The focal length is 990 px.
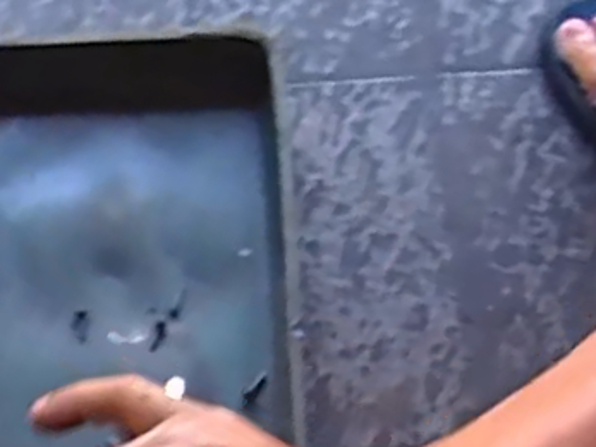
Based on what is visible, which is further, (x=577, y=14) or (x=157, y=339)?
(x=577, y=14)

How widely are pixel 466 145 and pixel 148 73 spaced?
254mm

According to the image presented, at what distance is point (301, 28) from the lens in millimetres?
816

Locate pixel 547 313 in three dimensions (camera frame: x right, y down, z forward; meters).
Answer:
(0.179, 0.065, 0.737)

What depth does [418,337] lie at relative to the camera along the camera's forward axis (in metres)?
0.730

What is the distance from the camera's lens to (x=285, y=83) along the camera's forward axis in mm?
792

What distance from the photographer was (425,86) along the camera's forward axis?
800 millimetres

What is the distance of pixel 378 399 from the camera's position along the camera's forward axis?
0.711m

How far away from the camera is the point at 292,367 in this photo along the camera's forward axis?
68.4cm

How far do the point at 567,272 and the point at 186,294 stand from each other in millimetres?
282

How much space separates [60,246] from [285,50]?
0.243 meters

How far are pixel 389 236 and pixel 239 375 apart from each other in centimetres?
15.5

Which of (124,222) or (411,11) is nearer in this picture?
(124,222)

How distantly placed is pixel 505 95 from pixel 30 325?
41.0 centimetres

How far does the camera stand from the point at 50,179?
0.740 meters

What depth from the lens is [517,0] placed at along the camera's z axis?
2.720ft

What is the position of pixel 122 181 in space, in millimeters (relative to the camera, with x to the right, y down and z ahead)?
(-133, -32, 745)

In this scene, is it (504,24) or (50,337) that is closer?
(50,337)

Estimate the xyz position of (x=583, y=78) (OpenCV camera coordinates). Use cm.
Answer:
(21.3, -10.9, 77.3)

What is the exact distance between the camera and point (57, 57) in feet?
2.469

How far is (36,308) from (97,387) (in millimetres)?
383
